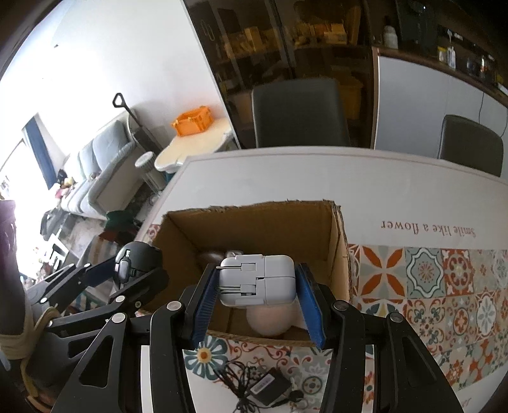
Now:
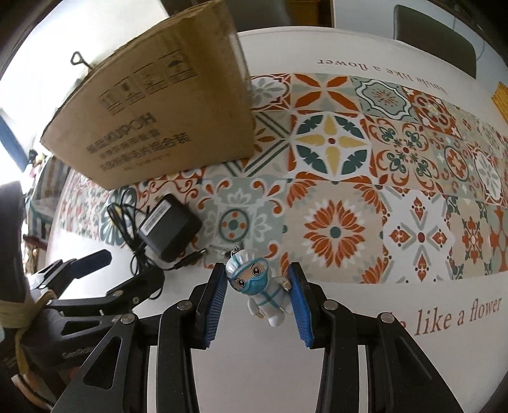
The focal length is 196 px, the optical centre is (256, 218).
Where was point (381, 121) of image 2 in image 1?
[417, 302]
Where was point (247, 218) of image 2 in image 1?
[321, 382]
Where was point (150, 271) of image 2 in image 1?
moved
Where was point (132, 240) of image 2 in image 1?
[237, 390]
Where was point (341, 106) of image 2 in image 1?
[393, 292]
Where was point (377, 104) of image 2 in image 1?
[418, 284]
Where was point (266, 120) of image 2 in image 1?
hidden
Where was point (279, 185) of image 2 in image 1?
hidden
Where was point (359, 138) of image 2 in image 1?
hidden
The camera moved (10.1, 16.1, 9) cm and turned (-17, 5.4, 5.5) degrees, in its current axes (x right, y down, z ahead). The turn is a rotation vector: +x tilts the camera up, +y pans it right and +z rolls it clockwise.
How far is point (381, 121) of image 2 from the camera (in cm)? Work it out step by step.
Match in image 1: (417, 302)
Lens distortion: too large to triangulate
Estimated depth ≈ 18.3 cm
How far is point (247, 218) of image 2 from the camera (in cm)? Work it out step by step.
Match in image 1: (321, 382)
Lens distortion: too large to triangulate
Estimated depth ≈ 18.0 cm
